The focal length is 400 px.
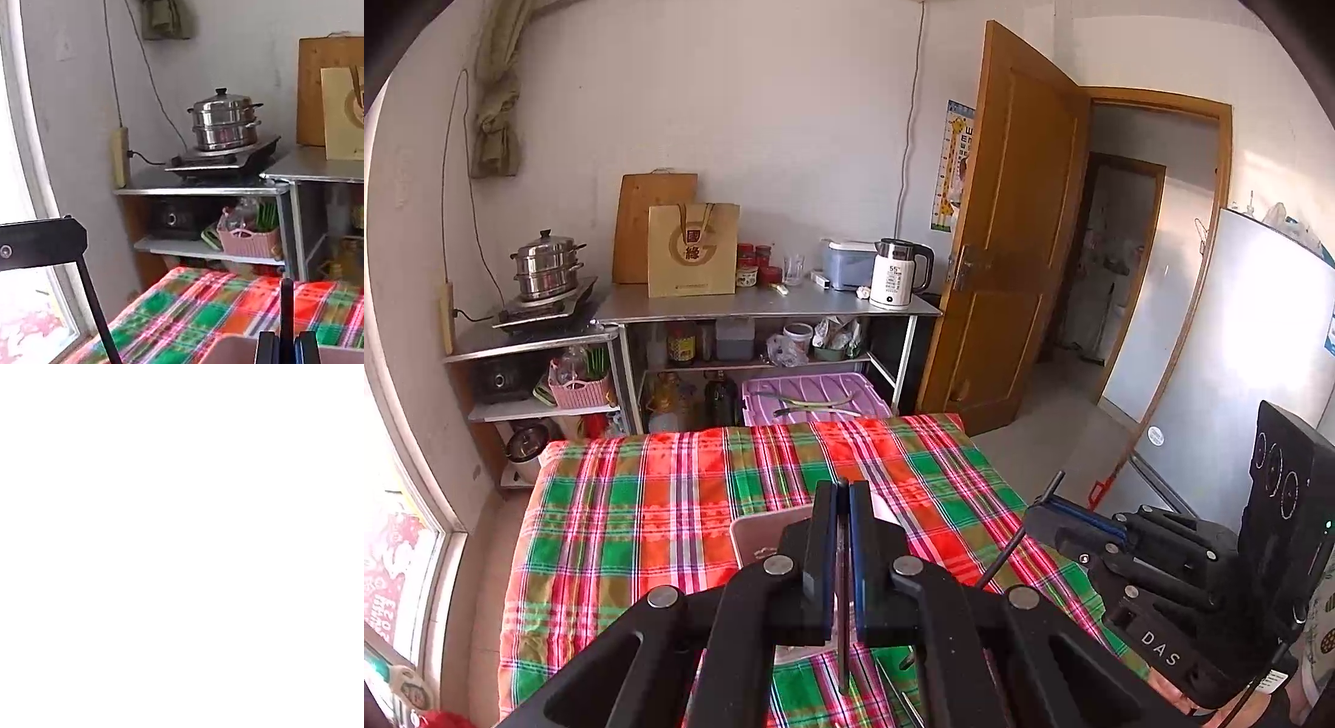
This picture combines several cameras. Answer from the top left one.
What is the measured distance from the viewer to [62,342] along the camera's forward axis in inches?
62.20

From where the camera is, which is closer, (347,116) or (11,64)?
(347,116)

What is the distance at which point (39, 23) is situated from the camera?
4.339 ft

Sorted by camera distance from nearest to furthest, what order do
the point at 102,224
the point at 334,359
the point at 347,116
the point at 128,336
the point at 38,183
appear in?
the point at 334,359, the point at 128,336, the point at 347,116, the point at 38,183, the point at 102,224

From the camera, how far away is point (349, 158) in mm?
1257

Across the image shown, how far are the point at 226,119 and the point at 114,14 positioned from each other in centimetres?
66.9

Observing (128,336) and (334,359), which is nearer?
(334,359)

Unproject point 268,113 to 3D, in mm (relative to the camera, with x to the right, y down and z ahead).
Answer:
(359, -300, 1676)

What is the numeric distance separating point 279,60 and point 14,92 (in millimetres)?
1047

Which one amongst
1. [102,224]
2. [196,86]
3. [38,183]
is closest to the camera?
[38,183]

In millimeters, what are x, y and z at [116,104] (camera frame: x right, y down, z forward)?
(-276, -317, 1613)

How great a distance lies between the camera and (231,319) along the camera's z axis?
584 mm

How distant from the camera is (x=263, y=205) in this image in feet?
4.46

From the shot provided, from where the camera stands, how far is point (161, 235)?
1696mm

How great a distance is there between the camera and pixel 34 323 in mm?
1881

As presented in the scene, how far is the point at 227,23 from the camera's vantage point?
167.1cm

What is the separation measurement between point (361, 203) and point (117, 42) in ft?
3.85

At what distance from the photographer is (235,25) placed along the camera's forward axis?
165.5 centimetres

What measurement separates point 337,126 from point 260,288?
801 millimetres

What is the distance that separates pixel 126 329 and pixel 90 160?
1008 mm

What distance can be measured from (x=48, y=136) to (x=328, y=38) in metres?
1.10

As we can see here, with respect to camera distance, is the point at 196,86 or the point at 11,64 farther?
the point at 196,86

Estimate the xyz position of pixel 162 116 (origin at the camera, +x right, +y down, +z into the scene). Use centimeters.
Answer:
(-9.9, -29.9, 182.5)
